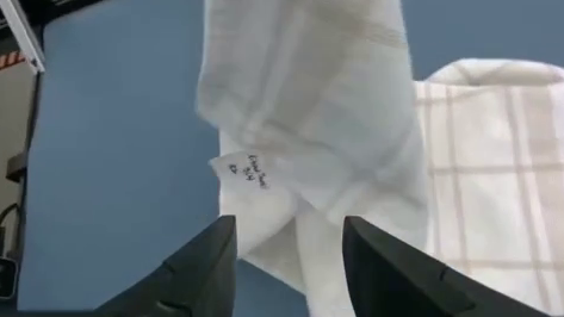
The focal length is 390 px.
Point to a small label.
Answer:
(249, 174)

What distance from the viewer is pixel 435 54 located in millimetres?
417

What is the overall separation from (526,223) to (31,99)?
615 millimetres

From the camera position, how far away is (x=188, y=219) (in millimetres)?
398

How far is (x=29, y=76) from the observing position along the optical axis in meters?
0.559

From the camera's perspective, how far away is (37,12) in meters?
0.592

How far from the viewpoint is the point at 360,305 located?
0.093 m

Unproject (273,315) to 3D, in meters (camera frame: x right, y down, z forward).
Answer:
(-0.008, 0.139, 0.340)

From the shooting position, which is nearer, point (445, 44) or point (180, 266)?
point (180, 266)

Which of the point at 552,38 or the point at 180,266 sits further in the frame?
the point at 552,38

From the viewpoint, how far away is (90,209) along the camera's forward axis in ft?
1.408

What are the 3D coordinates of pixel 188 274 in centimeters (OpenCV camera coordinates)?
(-1.7, 2.1, 6.8)

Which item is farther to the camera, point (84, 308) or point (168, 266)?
point (84, 308)

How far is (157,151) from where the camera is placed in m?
0.443

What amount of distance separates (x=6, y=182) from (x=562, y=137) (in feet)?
2.043

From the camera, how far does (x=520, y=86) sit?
346 millimetres

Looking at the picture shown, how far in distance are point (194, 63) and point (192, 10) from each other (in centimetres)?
9.6

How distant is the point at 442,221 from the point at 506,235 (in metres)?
0.047
